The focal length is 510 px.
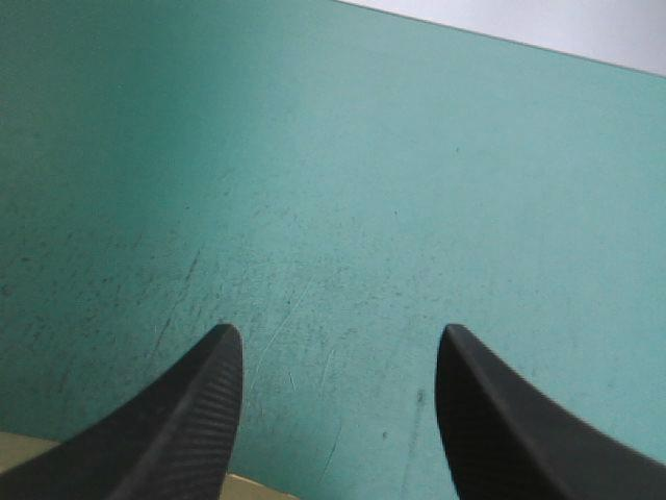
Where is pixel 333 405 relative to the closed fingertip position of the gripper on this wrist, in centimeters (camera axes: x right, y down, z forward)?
(0.0, 9.6, 24.6)

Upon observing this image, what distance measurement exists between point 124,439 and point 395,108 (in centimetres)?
42.8

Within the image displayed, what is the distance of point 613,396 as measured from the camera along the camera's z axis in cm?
38.7

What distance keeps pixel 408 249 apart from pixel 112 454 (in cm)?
36.0

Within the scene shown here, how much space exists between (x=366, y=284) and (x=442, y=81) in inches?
8.44

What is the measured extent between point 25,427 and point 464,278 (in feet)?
1.085

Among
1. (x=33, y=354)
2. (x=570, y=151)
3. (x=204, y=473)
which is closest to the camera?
(x=204, y=473)

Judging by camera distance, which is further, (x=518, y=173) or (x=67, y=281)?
(x=518, y=173)

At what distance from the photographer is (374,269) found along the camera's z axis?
0.409 m

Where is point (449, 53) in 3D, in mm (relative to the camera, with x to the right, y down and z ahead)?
(113, -167, 500)

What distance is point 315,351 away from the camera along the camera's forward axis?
0.381 meters

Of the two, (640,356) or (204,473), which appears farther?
(640,356)

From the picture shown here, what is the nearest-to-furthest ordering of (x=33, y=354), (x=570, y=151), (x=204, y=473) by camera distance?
(x=204, y=473)
(x=33, y=354)
(x=570, y=151)

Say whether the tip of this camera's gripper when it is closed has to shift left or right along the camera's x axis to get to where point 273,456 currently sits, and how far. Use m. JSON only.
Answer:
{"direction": "left", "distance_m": 0.041}

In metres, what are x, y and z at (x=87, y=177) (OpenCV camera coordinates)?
(-0.196, -0.039, 0.415)

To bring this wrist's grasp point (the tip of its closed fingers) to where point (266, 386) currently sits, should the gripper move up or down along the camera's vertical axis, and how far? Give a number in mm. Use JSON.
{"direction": "down", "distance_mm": 83}

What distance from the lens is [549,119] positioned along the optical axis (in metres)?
0.480

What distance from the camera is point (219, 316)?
38.4cm

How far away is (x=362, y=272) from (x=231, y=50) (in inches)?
9.47

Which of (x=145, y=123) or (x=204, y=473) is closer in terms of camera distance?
(x=204, y=473)

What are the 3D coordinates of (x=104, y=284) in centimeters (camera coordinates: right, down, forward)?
(-16.9, 4.4, 38.5)

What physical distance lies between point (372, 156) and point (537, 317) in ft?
0.614

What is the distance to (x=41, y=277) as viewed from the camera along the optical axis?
1.254ft

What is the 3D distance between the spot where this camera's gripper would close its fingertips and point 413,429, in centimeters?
27.5

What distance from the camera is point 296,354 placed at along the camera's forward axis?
1.243 feet

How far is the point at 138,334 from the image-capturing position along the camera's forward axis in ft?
1.227

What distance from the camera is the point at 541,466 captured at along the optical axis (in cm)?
6.7
